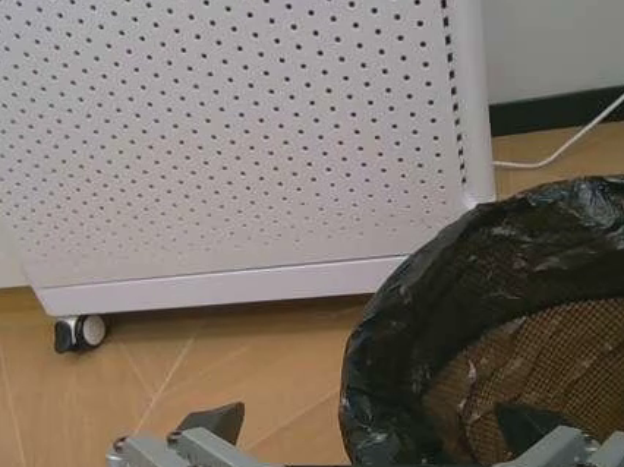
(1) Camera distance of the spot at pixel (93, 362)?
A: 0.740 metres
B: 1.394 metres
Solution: A: 0.740 metres
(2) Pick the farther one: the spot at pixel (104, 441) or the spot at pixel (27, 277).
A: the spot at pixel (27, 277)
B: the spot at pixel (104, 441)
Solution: A: the spot at pixel (27, 277)
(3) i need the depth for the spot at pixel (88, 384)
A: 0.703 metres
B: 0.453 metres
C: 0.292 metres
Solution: A: 0.703 metres
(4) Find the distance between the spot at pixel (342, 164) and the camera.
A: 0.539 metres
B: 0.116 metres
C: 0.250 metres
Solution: A: 0.539 metres
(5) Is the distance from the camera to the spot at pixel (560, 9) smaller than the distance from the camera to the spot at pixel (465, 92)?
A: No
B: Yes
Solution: A: No
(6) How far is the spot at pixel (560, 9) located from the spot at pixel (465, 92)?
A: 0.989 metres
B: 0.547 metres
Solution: B: 0.547 metres
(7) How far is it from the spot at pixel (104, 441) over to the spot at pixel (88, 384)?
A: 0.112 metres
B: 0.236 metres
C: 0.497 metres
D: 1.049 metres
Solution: A: 0.112 metres
